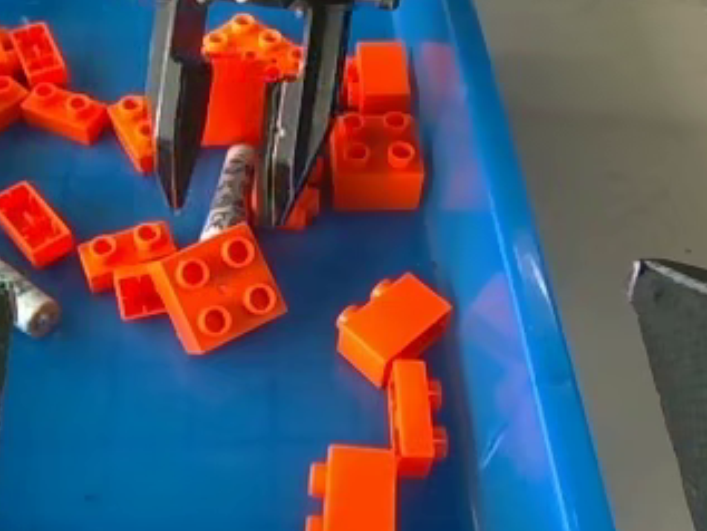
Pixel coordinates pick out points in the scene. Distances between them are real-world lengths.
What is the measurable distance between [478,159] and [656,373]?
0.150 meters

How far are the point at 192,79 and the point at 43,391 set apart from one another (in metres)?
0.103

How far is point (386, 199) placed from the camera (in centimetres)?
28.8

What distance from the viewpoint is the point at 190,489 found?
0.232m

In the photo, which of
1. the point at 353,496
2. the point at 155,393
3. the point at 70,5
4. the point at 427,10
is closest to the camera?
the point at 353,496

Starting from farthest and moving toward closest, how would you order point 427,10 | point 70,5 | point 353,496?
point 70,5 > point 427,10 > point 353,496

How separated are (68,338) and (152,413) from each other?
37 millimetres

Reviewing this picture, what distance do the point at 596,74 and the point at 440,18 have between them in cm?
9.6

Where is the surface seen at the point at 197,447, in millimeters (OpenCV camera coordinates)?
(-43, 51, 240)

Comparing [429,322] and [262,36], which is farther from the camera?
[262,36]

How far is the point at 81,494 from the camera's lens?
229mm

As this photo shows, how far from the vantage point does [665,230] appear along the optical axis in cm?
30.9

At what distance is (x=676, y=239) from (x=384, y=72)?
0.113m

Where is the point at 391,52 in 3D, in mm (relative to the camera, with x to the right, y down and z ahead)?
(13, -76, 321)

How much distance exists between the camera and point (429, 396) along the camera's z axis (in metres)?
0.242

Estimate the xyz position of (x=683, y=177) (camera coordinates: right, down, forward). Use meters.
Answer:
(0.116, -0.031, 0.327)

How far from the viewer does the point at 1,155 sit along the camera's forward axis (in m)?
0.296

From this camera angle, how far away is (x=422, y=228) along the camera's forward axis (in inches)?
11.41

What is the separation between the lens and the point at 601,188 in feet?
1.040

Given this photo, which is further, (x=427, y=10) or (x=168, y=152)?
(x=427, y=10)

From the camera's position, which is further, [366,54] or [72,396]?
[366,54]

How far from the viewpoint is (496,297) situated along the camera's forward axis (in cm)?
22.7

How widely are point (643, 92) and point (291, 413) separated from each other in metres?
0.199
